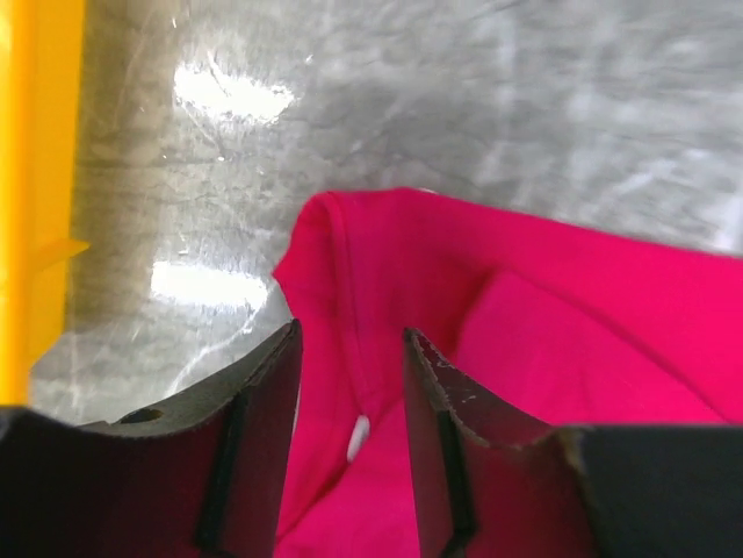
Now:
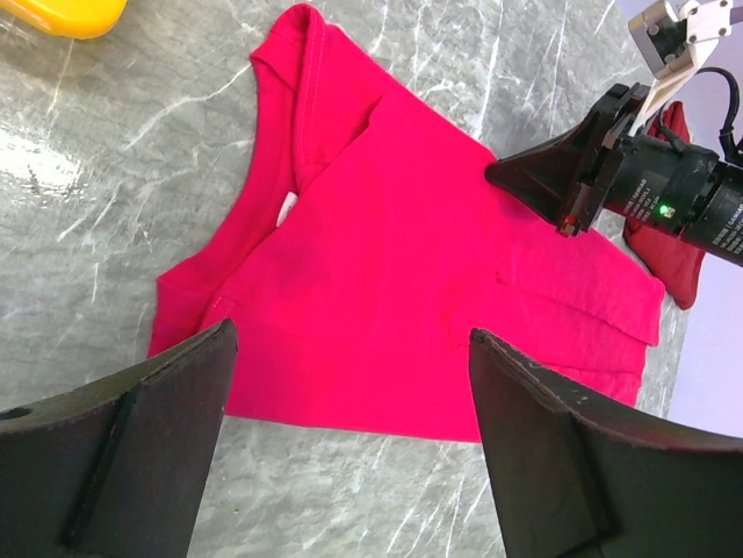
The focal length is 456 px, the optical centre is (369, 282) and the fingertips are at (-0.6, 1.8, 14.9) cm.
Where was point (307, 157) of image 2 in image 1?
[369, 385]
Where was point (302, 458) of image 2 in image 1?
out of view
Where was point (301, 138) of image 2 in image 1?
[357, 366]
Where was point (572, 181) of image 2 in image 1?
out of view
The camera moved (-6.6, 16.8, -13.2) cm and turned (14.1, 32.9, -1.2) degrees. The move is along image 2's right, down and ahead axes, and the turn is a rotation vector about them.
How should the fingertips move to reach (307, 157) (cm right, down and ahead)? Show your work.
Same point in image 1: (369, 385)
Lens distortion: small
With the camera's turn undone = (369, 385) rotated by (-14.1, -32.9, 1.2) degrees = (51, 549)
Shift in y = 549 - 157 = 392 px
Pixels from centre = 549 - 282 = 267 px
Depth = (focal length * move down - pixels from centre * move ahead) / shift = (456 * 16.8 - 267 * (-13.2)) / 392 = (7660.8 - (-3524.4)) / 392 = 11185.2 / 392 = 28.5 cm
Right of the camera = (x - centre x) * depth / focal length = (307 - 369) * 28.5 / 456 = -3.9 cm
Down from the camera = (y - centre y) * depth / focal length = (157 - 282) * 28.5 / 456 = -7.8 cm
Offset = (right, down, depth) - fingertips = (-3.9, -7.8, 28.5) - (-0.6, 1.8, 14.9) = (-3.3, -9.6, 13.6) cm
Between the fingers? no
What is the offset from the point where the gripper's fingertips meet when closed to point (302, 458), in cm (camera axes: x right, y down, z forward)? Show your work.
Same point in image 1: out of view, so can't triangulate
Depth by eye ~ 31.6 cm
Right of the camera = (x - centre x) * depth / focal length = (302 - 369) * 31.6 / 456 = -4.6 cm
Down from the camera = (y - centre y) * depth / focal length = (458 - 282) * 31.6 / 456 = 12.2 cm
Offset = (right, down, depth) - fingertips = (-4.6, 12.2, 31.6) - (-0.6, 1.8, 14.9) = (-4.0, 10.4, 16.7) cm
Between the fingers? no
